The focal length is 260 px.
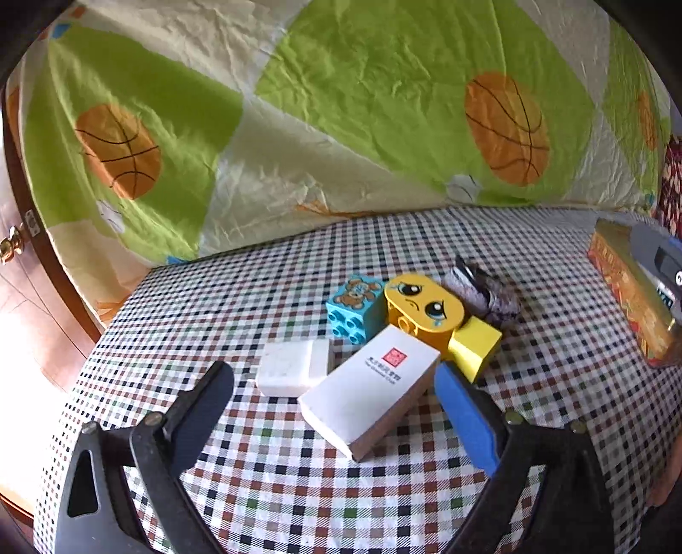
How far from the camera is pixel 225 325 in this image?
0.758ft

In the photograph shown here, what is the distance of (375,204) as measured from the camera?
1.105 feet

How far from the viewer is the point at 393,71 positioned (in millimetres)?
201

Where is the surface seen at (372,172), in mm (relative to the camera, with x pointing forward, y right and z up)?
(302, 50, 149)

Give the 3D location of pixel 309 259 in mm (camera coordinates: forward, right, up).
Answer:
(300, -27, 37)

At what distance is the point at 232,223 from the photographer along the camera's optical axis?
0.312 meters

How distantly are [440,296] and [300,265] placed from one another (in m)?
0.169

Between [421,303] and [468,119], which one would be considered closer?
[421,303]

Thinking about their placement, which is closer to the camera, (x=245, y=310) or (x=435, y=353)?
(x=435, y=353)

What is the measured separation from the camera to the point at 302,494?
0.110 m

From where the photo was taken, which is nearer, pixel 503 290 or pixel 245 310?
pixel 503 290

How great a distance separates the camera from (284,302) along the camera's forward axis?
0.246 metres

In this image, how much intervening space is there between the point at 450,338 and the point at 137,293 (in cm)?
41.3

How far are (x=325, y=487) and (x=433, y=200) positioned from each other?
351 mm

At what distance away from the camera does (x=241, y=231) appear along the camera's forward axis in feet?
1.053

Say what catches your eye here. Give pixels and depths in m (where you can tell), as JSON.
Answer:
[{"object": "yellow crying-face block", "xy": [422, 307], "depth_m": 0.163}, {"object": "brass knob", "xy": [10, 247]}, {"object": "rolled grey patterned cloth", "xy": [481, 289], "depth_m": 0.165}, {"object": "yellow brick", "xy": [475, 345], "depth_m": 0.136}, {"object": "cyan bear brick", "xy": [354, 307], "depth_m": 0.178}, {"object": "red logo", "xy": [394, 356], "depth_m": 0.145}]

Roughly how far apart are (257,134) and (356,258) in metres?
0.190

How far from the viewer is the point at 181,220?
289 millimetres
